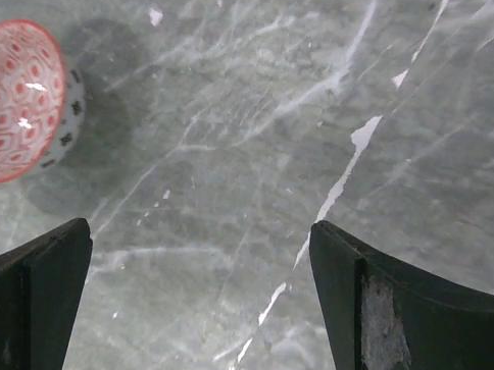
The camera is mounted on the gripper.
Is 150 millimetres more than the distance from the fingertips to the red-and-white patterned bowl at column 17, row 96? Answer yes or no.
no
